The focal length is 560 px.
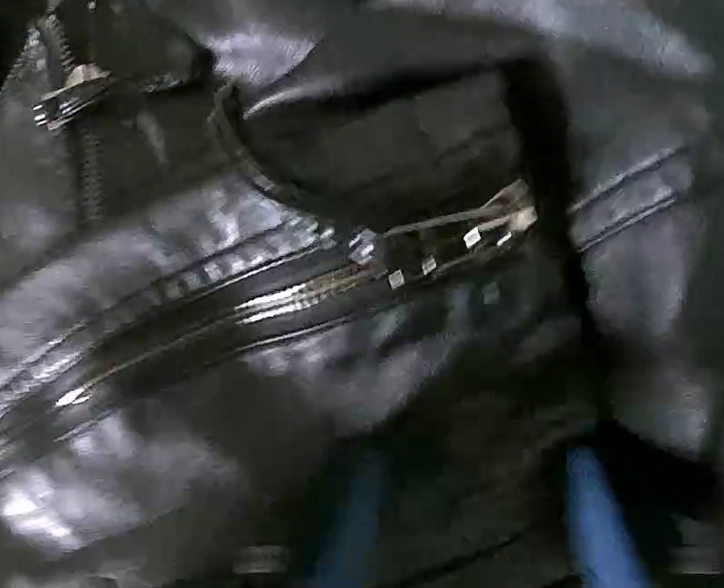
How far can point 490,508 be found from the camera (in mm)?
98

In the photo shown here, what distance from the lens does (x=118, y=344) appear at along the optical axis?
0.341 feet

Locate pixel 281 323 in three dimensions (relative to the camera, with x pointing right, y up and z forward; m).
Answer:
(-0.014, -0.005, 0.097)

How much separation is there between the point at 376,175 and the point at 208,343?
0.043 metres

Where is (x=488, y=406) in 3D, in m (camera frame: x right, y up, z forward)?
(0.022, -0.020, 0.097)

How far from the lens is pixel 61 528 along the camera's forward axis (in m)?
0.117

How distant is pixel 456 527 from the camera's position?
9.8 cm

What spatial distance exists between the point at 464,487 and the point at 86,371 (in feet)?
0.265

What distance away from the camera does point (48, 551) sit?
119 mm

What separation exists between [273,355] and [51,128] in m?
0.085

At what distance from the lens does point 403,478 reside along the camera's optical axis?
100 millimetres

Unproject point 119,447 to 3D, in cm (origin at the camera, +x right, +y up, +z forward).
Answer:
(-5.4, -3.2, 10.9)

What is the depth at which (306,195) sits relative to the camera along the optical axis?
0.090 meters

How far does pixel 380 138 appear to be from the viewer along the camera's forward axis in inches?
3.52

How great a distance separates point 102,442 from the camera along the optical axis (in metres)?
0.110
